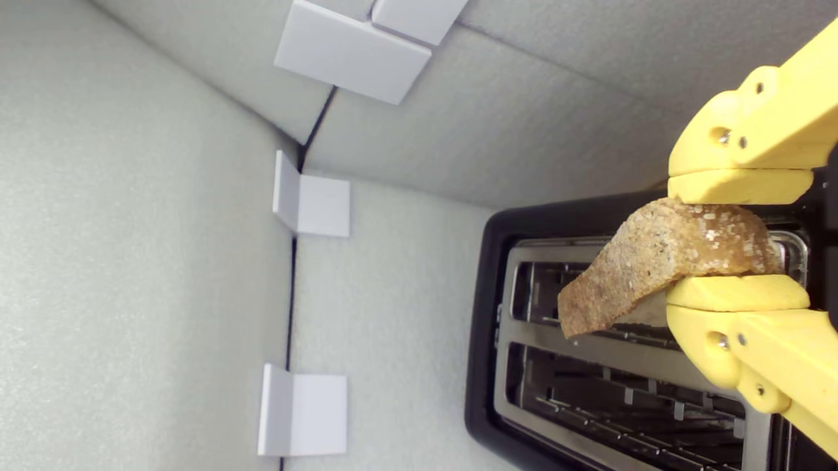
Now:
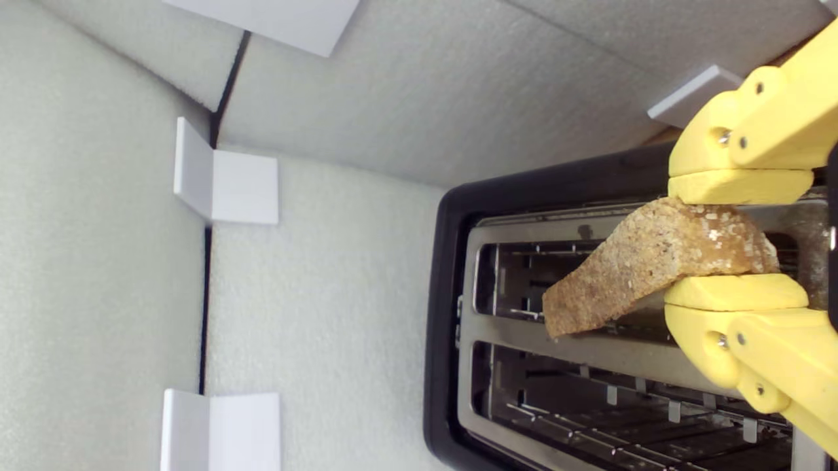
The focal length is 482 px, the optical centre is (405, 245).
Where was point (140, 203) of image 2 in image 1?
[250, 219]
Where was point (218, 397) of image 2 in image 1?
[300, 374]
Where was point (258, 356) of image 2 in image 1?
[331, 344]
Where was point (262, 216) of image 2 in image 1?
[337, 230]
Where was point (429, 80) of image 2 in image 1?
[480, 120]
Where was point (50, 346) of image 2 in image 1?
[192, 324]
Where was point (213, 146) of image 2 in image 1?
[300, 172]
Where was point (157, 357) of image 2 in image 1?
[259, 339]
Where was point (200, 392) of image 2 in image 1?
[287, 369]
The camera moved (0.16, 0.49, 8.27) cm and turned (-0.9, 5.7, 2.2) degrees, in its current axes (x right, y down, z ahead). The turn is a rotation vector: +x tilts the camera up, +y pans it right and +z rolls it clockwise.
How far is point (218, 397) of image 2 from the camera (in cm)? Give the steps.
Match in image 1: (300, 374)
Lens distortion: small
Without the rotation = (300, 374) rotated by (0.9, -5.7, -2.2) degrees = (254, 374)
Parallax in x = 254 - 218 = 36 px
Pixels from centre = 254 - 405 = -151 px
Depth = (focal length * move right - pixels from centre * move ahead) / parallax = (482 * 0.16 - (-151) * 8.27) / 36 = (77.12 - (-1248.77)) / 36 = 1325.89 / 36 = 36.8 cm
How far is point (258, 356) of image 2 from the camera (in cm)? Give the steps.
Match in image 1: (331, 344)
Lens distortion: small
Without the rotation = (331, 344) rotated by (0.9, -5.7, -2.2) degrees = (285, 342)
Parallax in x = 285 - 258 = 27 px
Pixels from centre = 285 - 405 = -120 px
Depth = (focal length * move right - pixels from centre * move ahead) / parallax = (482 * 0.16 - (-120) * 8.27) / 27 = (77.12 - (-992.4)) / 27 = 1069.52 / 27 = 39.6 cm
